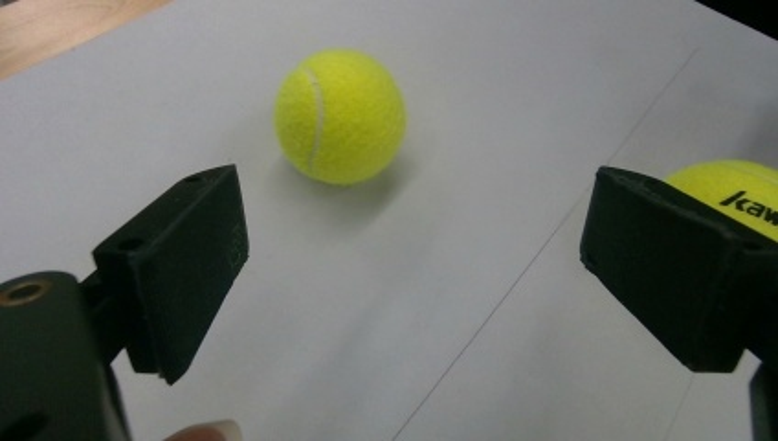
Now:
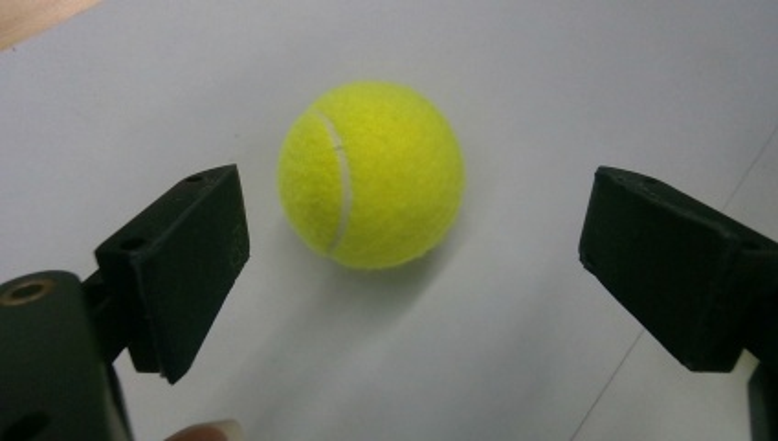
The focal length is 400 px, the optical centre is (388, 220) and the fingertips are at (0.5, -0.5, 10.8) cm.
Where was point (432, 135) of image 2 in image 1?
[386, 87]
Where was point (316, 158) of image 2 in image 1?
[300, 92]
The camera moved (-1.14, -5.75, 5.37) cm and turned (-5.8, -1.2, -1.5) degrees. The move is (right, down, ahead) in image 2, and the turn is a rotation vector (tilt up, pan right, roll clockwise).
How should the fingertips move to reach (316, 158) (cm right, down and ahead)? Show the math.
Same point in image 1: (300, 92)
Lens distortion: small
Without the rotation = (300, 92) rotated by (5.8, 1.2, 1.5) degrees = (310, 44)
Parallax in y = 44 - 158 = -114 px
Pixels from centre = 44 - 220 = -176 px
Depth = (focal length * move down - pixels from centre * move ahead) / parallax = (400 * (-5.75) - (-176) * 5.37) / (-114) = (-2300 - (-945.12)) / (-114) = -1354.88 / (-114) = 11.9 cm
Right of the camera = (x - centre x) * depth / focal length = (316 - 388) * 11.9 / 400 = -2.1 cm
Down from the camera = (y - centre y) * depth / focal length = (158 - 220) * 11.9 / 400 = -1.8 cm
From the fingertips = (right, down, depth) - fingertips = (-2.1, -1.8, 11.9) - (0.5, -0.5, 10.8) = (-2.6, -1.3, 1.1) cm
Between the fingers? maybe
